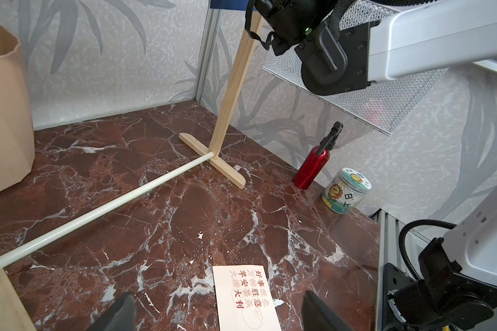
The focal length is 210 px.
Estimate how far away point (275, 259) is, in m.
0.39
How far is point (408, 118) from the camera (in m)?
0.51
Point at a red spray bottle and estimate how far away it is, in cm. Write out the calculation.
Position in the image: (313, 163)
Endpoints: (296, 187), (342, 124)
Size in the image = √((342 − 296)² + (187 − 124)²) = 78 px
Physical size ≈ 18.7 cm
Distance from the camera = focal length × physical size ÷ size in the image = 210 × 18.7 ÷ 78 = 50.3 cm
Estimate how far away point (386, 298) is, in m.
0.38
